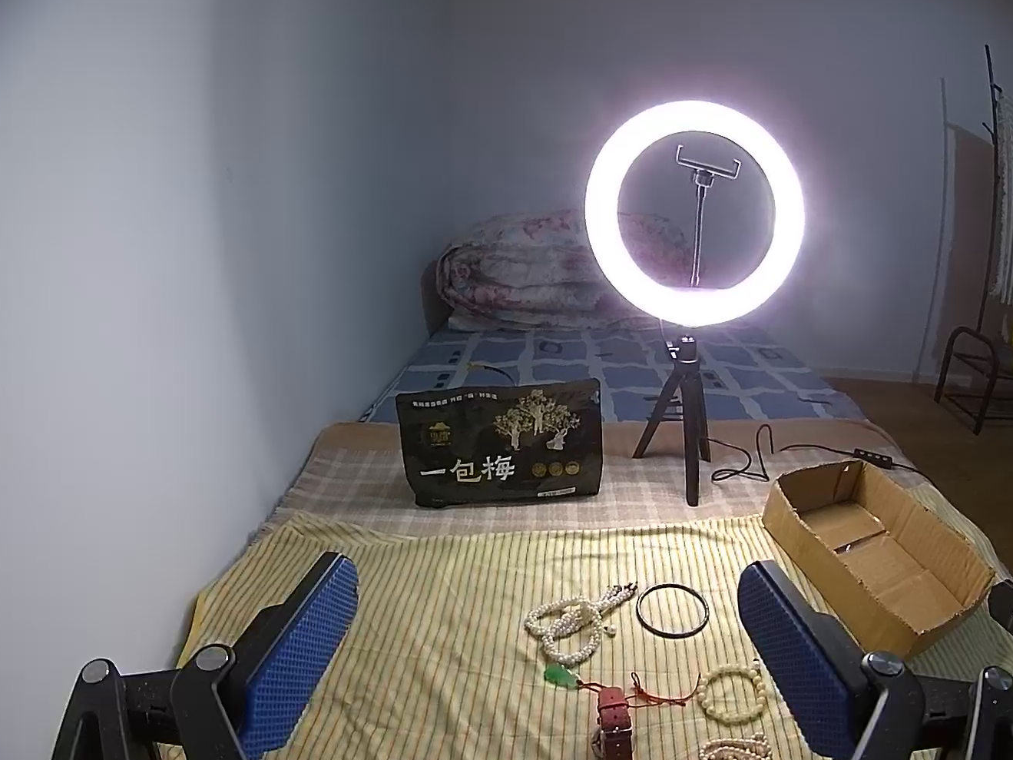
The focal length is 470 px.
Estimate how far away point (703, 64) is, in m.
1.320
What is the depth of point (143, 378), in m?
0.328
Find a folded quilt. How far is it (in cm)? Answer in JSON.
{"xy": [518, 265], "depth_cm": 123.0}
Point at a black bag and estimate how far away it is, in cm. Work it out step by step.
Pixel: (499, 446)
Edge pixels: (401, 451), (601, 436)
Size in the image = sqrt((601 - 401)^2 + (451 - 436)^2) = 201 px
Physical size ≈ 23.8 cm
Distance = focal length * physical size / size in the image = 470 * 23.8 / 201 = 55.7 cm
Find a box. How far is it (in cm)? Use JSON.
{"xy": [872, 548], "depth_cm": 44.9}
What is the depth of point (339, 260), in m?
0.746
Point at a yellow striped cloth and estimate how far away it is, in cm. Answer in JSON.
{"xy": [427, 671], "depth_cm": 35.3}
